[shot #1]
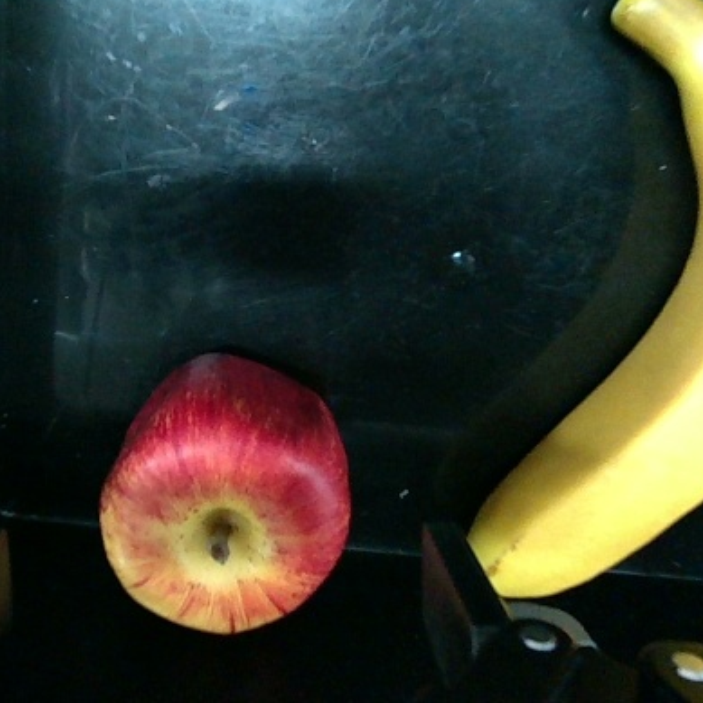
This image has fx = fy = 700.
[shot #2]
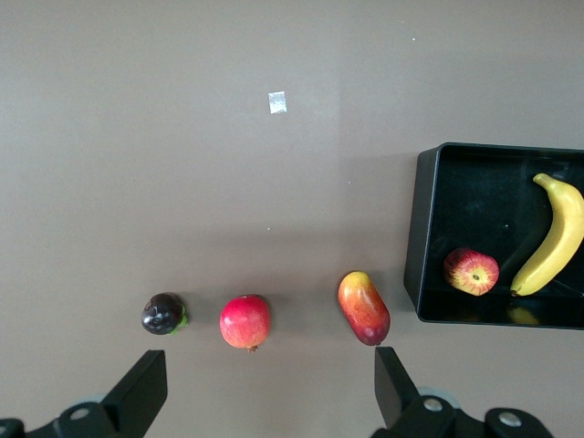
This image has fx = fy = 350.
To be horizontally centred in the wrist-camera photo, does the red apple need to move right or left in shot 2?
left

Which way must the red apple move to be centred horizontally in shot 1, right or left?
right

